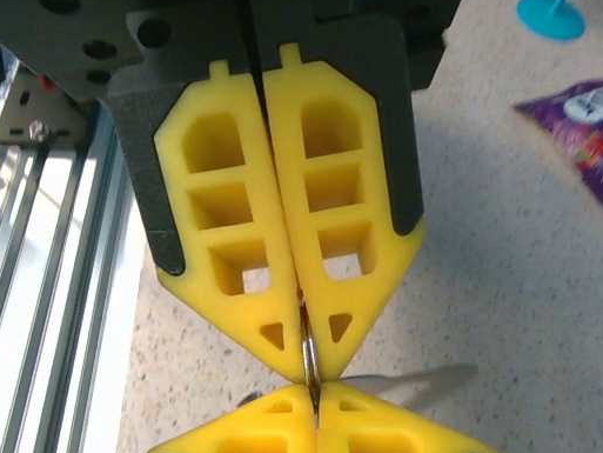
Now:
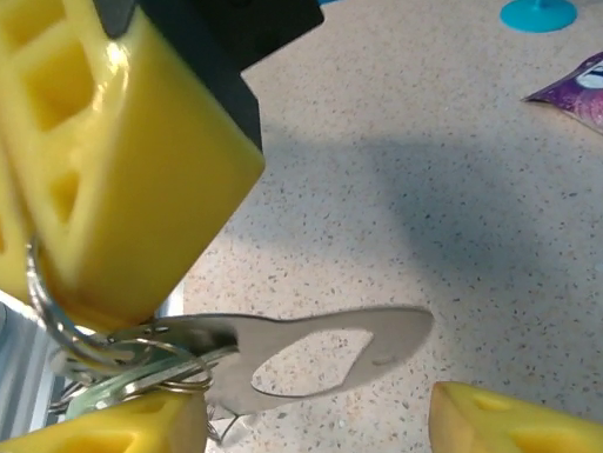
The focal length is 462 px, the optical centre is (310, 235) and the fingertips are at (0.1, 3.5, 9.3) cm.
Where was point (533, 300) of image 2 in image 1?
[466, 300]
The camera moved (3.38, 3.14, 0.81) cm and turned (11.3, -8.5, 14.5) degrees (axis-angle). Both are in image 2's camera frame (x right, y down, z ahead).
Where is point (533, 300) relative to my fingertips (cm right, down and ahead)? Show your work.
Same point in image 1: (466, 300)
Lens distortion: small
Without the rotation = (466, 300) rotated by (-11.3, 8.5, -14.5) degrees = (580, 348)
Disparity in y = 348 - 300 = 48 px
Pixels from centre = 348 - 235 = 113 px
Depth = (focal length * move down - pixels from centre * move ahead) / disparity = (462 * 3.14 - 113 * 0.81) / 48 = (1450.68 - 91.53) / 48 = 1359.15 / 48 = 28.3 cm
Right of the camera = (x - centre x) * depth / focal length = (533 - 310) * 28.3 / 462 = 13.7 cm
Down from the camera = (y - centre y) * depth / focal length = (300 - 235) * 28.3 / 462 = 4.0 cm
From the fingertips = (right, down, depth) - fingertips = (13.7, 4.0, 28.3) - (0.1, 3.5, 9.3) = (13.6, 0.5, 19.0) cm
Would closing now pinch that exact spot? no
